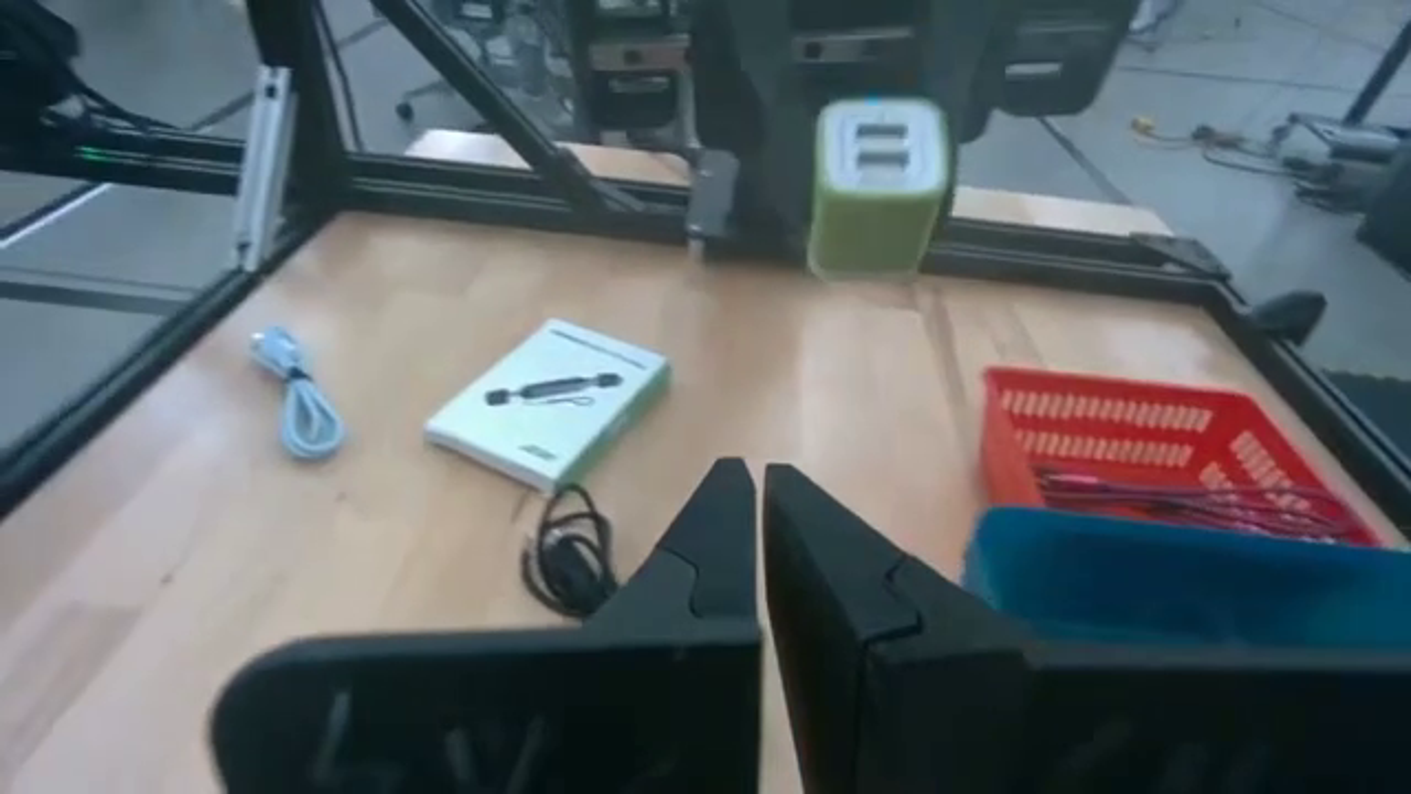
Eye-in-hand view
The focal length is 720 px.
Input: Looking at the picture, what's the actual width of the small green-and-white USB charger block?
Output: I'd put it at 3.3 centimeters.
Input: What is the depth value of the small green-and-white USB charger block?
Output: 17.8 centimeters from the camera.
